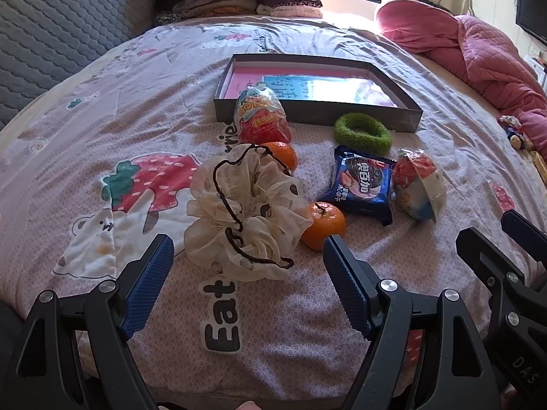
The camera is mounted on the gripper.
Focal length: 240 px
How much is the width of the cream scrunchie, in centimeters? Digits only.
9
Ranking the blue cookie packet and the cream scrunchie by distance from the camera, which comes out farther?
blue cookie packet
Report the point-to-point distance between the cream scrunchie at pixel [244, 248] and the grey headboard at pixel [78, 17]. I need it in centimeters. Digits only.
98
